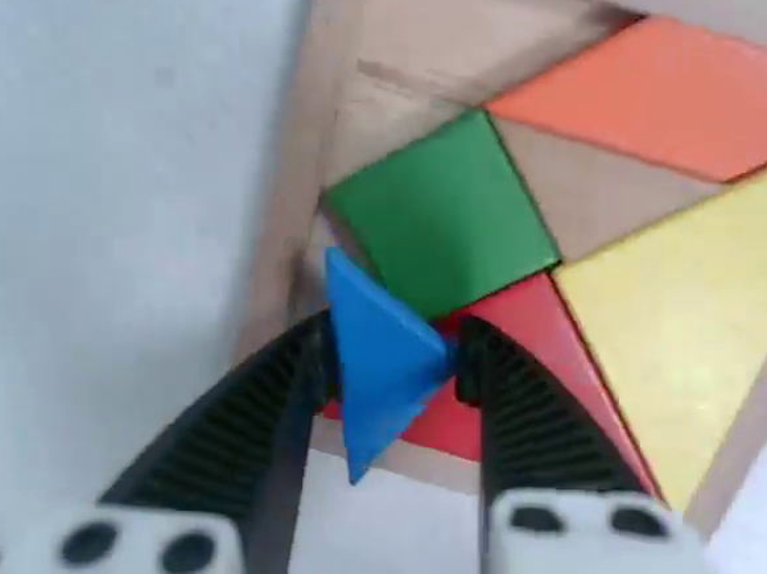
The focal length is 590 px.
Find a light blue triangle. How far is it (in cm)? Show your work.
Position in the image: (376, 363)
Endpoints: (339, 365), (451, 351)
Apparent size = √((451 − 339)² + (365 − 351)²) = 113 px
Actual size ≈ 2.3 cm
Depth = focal length × actual size / apparent size = 590 × 2.3 / 113 = 12.0 cm
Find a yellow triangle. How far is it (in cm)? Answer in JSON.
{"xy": [691, 323], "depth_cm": 12.1}
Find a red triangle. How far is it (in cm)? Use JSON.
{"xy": [526, 323], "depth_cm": 12.4}
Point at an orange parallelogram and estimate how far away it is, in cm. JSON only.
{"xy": [651, 79], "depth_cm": 10.8}
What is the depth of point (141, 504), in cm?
7.9
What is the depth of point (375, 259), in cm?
12.2
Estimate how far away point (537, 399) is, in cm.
10.1
